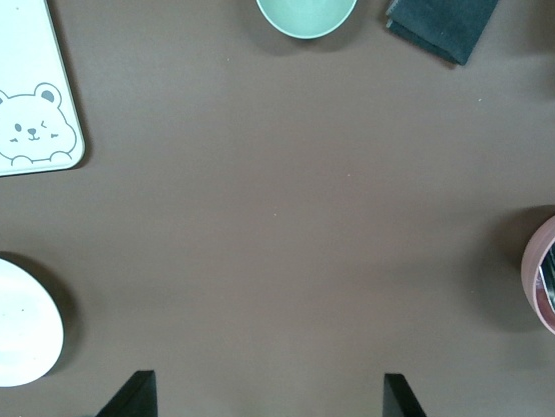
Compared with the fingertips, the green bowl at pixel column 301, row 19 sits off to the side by 18 mm to the right.
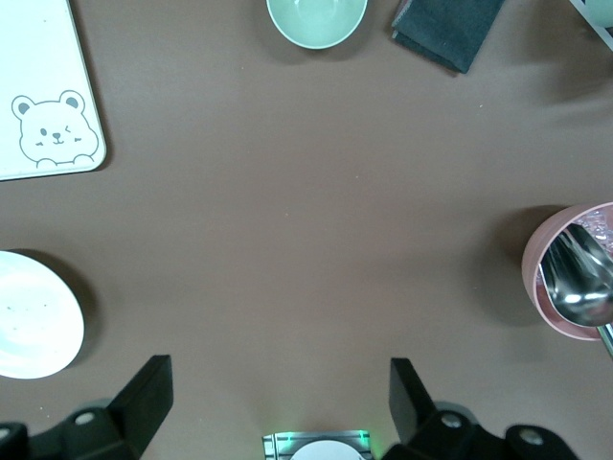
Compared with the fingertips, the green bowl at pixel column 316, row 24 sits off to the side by 24 mm to the right.
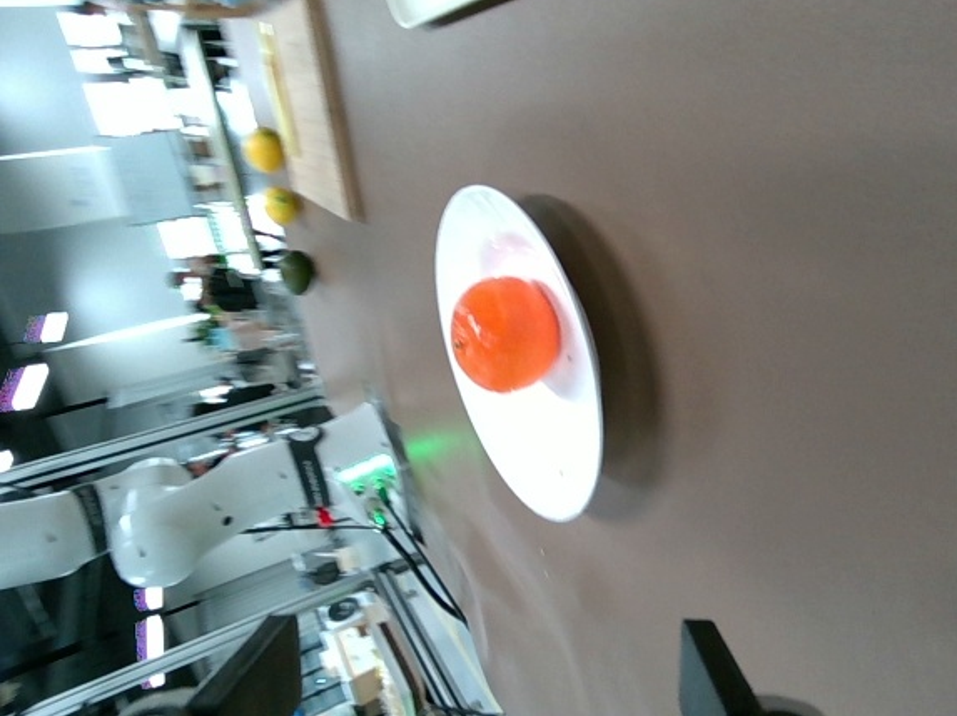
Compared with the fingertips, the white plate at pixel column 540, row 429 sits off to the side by 15 mm to the right.
